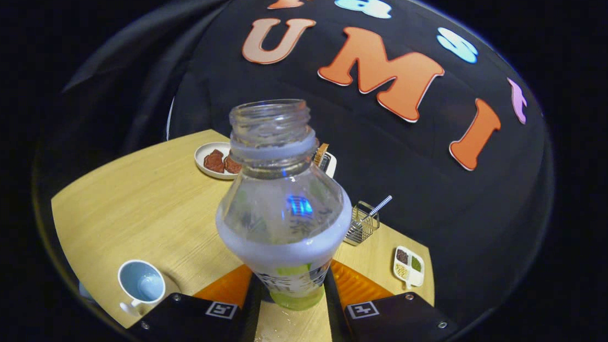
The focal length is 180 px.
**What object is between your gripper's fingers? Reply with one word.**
Bottle

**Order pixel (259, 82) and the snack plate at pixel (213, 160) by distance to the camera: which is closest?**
the snack plate at pixel (213, 160)

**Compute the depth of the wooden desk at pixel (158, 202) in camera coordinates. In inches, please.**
~12.8 in

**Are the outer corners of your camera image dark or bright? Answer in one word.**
Dark

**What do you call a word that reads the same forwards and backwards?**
A palindrome

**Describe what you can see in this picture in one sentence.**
A clear plastic bottle stands upright between two gripper fingers above a light wooden table with a cup, a plate of food and a sectioned dish, in front of a black backdrop with colourful letters.

